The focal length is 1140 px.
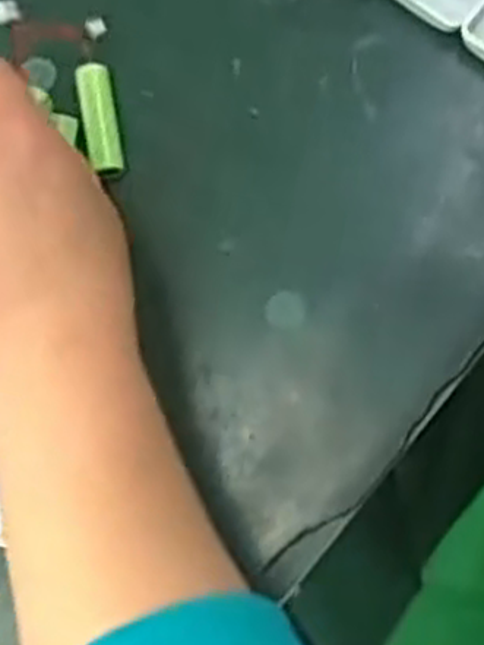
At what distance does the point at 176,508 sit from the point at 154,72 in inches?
8.84

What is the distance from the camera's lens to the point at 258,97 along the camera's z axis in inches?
20.24

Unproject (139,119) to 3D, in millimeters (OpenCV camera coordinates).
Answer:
(-46, -92, 515)

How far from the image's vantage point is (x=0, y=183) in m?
0.404

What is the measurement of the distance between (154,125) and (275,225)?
0.239ft

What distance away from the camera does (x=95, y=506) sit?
1.207ft

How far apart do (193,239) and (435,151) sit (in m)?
0.114

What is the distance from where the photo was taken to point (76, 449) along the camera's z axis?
0.374 meters

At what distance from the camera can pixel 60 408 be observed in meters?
0.380

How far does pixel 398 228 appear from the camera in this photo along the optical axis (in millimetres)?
493

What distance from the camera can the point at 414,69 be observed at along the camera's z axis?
1.645 feet

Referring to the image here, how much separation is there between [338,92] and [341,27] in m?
0.030

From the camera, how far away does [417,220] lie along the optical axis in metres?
0.492

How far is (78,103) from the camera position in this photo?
0.505 m

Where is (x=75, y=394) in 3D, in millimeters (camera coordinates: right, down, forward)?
(-55, 23, 382)

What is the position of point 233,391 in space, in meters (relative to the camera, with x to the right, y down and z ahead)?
(-0.003, 0.028, 0.475)

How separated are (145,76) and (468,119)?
148 mm
